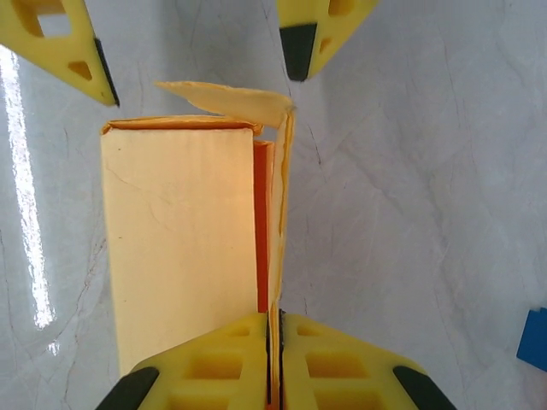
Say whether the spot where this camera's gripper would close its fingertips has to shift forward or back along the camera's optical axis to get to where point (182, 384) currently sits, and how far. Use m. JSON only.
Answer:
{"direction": "back", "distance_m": 0.034}

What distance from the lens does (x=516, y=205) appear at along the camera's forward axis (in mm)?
253

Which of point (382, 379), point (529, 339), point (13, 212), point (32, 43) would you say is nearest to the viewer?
point (382, 379)

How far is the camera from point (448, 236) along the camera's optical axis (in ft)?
0.788

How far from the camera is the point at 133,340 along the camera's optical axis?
0.088 meters

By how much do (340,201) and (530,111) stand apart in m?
0.169

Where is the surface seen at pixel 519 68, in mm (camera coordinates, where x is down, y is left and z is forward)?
(-103, -187, 250)

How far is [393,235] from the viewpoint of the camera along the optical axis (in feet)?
0.757

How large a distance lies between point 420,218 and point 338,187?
6.6 cm

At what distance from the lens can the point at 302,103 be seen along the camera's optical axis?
0.703ft

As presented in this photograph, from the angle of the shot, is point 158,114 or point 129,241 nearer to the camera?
point 129,241

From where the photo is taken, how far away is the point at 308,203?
0.712 feet

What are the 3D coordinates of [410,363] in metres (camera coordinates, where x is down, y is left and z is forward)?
(0.030, -0.027, 0.063)

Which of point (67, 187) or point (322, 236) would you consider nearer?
point (67, 187)

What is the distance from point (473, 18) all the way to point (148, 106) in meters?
0.235

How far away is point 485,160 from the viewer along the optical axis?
0.246 m

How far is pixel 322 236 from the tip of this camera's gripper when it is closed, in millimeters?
132

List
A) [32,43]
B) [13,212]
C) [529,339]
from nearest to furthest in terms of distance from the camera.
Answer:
1. [32,43]
2. [13,212]
3. [529,339]

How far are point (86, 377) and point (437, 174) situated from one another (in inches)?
10.19

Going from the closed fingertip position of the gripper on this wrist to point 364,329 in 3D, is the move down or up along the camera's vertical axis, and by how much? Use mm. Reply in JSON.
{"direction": "down", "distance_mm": 49}

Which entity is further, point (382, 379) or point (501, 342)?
point (501, 342)

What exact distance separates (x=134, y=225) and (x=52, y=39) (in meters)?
0.052

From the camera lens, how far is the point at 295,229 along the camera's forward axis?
0.216 m

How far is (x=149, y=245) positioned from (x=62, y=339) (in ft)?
0.482

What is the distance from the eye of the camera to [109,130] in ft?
0.277

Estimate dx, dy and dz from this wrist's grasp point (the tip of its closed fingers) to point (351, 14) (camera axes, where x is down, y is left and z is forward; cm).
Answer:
(-10.2, -2.7, 2.3)

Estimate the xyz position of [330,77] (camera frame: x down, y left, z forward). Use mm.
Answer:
(-84, -40, 218)
